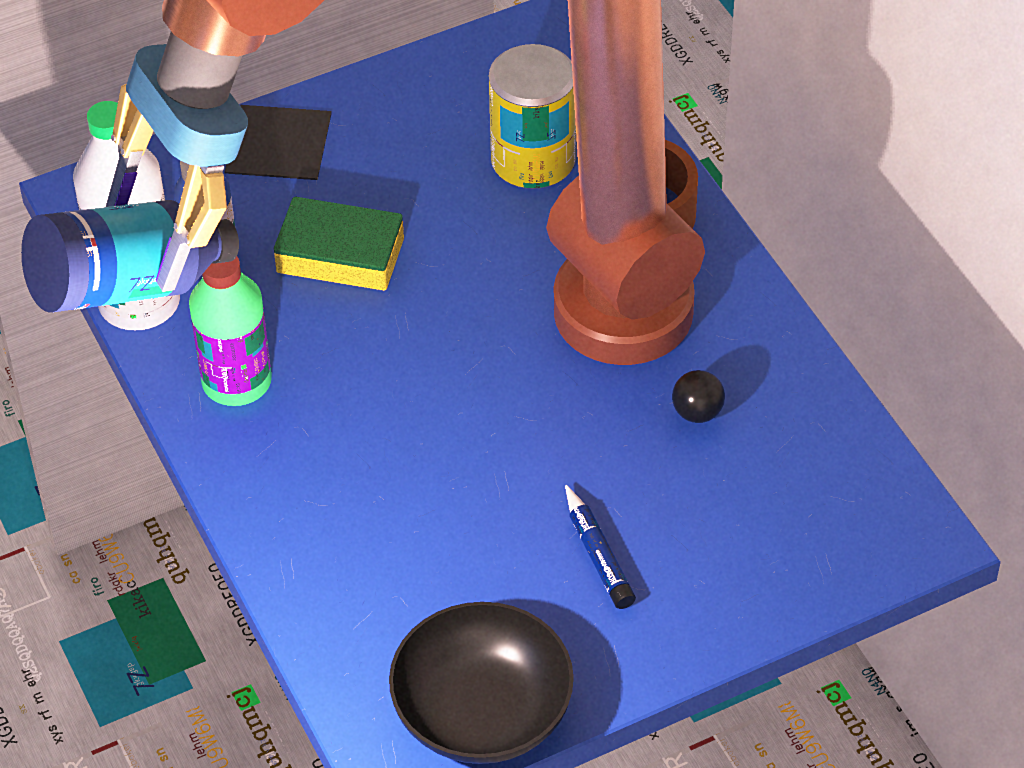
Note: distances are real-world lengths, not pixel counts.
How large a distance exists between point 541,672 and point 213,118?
0.532 m

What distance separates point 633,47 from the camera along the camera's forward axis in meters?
2.056

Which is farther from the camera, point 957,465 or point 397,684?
point 957,465

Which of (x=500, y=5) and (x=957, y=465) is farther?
(x=500, y=5)

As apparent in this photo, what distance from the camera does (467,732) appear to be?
2094 mm

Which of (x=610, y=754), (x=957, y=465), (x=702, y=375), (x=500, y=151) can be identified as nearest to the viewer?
(x=702, y=375)

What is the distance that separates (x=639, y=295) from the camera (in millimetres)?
2255

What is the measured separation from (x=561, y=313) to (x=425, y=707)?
381 mm

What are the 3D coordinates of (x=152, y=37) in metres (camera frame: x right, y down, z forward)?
(-0.342, -0.329, 2.669)

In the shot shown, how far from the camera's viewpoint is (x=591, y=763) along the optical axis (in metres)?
2.993

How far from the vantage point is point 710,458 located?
2257mm

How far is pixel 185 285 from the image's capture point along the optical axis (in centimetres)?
192.7

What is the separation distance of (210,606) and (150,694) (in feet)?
0.422

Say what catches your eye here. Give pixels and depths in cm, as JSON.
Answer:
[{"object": "bottle", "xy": [111, 255], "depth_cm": 187.7}, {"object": "can", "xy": [532, 116], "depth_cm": 236.9}]

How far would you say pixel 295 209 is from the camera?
239.0cm

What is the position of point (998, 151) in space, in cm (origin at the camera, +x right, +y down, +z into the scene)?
(40.8, -19.5, 235.7)

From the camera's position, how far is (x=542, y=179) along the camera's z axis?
2.431 meters

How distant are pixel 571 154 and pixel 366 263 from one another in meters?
0.216
